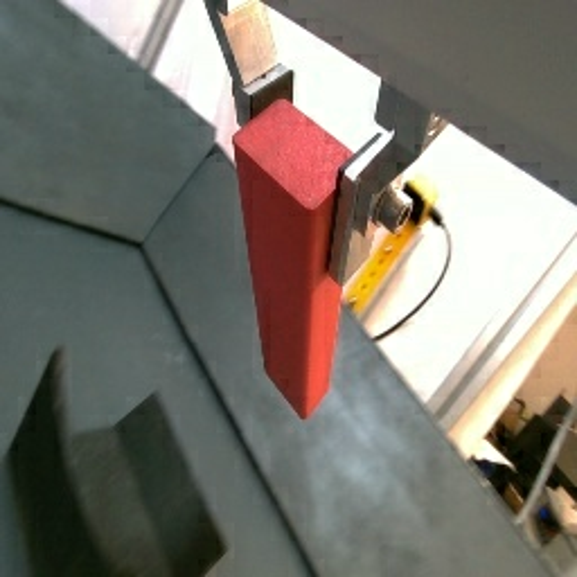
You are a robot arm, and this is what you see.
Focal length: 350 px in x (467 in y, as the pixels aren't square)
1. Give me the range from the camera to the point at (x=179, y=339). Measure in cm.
Roughly 46.6cm from the viewpoint.
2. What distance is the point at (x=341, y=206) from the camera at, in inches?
I'd say 4.5in.
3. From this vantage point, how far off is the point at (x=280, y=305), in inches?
About 6.6in from the camera.
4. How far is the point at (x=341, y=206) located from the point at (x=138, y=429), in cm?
The distance is about 25.9cm.
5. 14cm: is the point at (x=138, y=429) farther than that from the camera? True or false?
true
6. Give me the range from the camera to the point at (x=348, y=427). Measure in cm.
The depth is 42.3cm.
